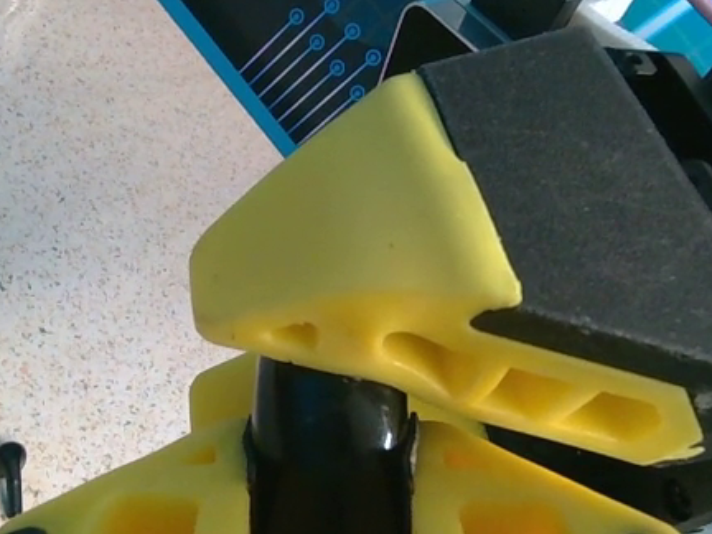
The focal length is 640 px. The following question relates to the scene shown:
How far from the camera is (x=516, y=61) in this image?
0.08 metres

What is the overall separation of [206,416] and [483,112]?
7.5cm

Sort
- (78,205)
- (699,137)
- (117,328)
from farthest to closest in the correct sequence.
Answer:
1. (78,205)
2. (117,328)
3. (699,137)

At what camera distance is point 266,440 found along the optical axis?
0.259 ft

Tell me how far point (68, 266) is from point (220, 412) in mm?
301

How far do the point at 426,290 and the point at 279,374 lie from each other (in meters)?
0.03

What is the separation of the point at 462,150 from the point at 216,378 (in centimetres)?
7.1

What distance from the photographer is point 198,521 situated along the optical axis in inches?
2.70

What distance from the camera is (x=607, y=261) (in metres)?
0.07

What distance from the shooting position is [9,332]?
1.067 ft

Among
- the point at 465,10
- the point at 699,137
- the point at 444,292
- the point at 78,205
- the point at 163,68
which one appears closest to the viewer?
the point at 444,292

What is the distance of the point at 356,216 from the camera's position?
0.07 m

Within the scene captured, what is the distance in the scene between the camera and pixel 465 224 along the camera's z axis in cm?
6.7

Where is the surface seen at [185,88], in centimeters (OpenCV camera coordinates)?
(-16.5, -17.3, 60.5)

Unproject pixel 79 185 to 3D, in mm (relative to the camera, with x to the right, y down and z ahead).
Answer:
(-187, -55, 423)

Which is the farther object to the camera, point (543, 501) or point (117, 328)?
point (117, 328)

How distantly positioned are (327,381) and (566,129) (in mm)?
42

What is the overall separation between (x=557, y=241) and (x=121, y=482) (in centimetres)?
5.6

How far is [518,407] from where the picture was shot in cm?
7.9

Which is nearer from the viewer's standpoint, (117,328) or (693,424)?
(693,424)

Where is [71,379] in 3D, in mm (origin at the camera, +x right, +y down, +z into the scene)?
(-152, 60, 339)

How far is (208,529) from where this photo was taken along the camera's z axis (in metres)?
0.07
